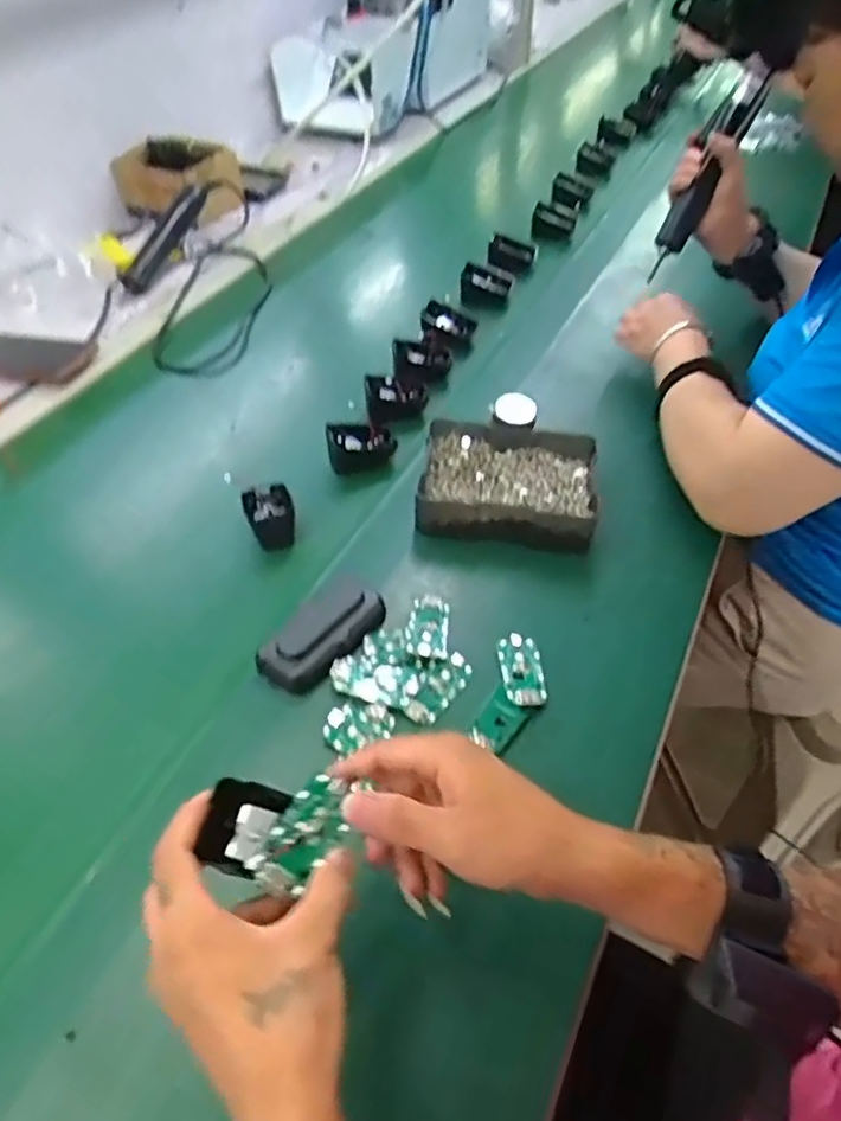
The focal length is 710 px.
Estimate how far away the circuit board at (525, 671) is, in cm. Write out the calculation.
Edges: (514, 632), (527, 709)
Real size ≈ 6.0 cm
Size in the image = sqrt((527 - 514)^2 + (709 - 632)^2) = 78 px
Depth = focal length * real size / size in the image = 710 * 6.0 / 78 = 54.6 cm
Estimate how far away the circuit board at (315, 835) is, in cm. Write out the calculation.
Edges: (364, 781), (274, 894)
Real size ≈ 7.4 cm
Size in the image = sqrt((364 - 274)^2 + (894 - 781)^2) = 144 px
Depth = focal length * real size / size in the image = 710 * 7.4 / 144 = 36.5 cm
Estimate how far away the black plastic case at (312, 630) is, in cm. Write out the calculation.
Edges: (271, 684), (372, 590)
Real size ≈ 10.6 cm
Size in the image = sqrt((372 - 271)^2 + (684 - 590)^2) = 138 px
Depth = focal length * real size / size in the image = 710 * 10.6 / 138 = 54.5 cm
